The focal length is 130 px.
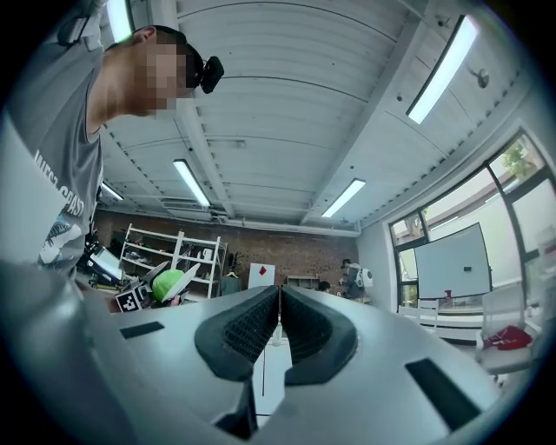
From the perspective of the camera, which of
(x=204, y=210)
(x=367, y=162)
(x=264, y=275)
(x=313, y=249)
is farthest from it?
(x=313, y=249)

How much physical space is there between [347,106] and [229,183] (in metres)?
2.238

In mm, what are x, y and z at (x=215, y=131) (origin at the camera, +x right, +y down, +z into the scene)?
(-825, -1155, 1395)

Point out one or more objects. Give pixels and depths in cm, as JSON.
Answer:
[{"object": "vegetable", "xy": [169, 282], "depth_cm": 24.6}]

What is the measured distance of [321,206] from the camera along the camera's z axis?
9.758ft

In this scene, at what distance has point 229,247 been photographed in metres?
3.320

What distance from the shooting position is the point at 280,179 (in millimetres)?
2236

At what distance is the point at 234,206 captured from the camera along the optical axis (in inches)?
128.08

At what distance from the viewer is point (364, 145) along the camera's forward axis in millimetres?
1415

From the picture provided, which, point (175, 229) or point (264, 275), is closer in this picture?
point (264, 275)

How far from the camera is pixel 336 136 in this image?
137.8cm

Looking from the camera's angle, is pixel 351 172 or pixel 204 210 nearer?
pixel 351 172

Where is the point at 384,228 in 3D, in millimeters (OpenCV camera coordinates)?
(2600, 165, 2772)

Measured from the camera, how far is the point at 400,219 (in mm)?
2491

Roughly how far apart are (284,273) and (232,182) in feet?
8.054

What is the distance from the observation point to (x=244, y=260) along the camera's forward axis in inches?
127.58

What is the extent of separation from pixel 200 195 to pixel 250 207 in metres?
1.352

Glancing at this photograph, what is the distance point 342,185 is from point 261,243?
2413mm
